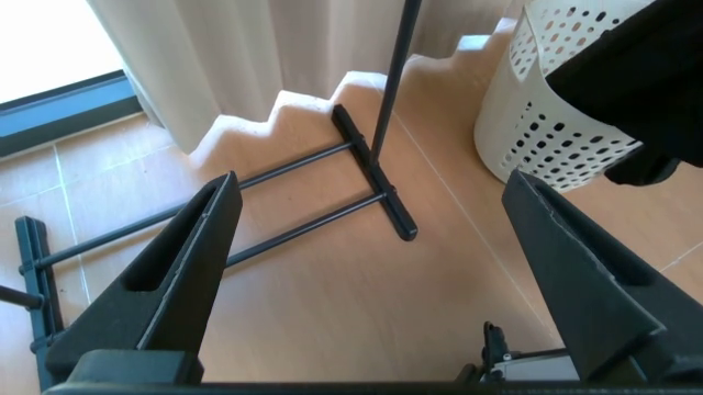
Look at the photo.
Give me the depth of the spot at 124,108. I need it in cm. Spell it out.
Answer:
ninety-three centimetres
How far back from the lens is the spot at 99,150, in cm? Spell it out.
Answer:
ninety centimetres
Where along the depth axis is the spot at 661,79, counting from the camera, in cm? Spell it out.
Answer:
fifty-four centimetres
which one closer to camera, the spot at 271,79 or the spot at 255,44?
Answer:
the spot at 255,44
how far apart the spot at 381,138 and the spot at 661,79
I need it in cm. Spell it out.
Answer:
forty-eight centimetres
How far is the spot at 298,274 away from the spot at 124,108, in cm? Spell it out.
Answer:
sixty-three centimetres
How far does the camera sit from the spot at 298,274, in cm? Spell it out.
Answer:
eighty centimetres
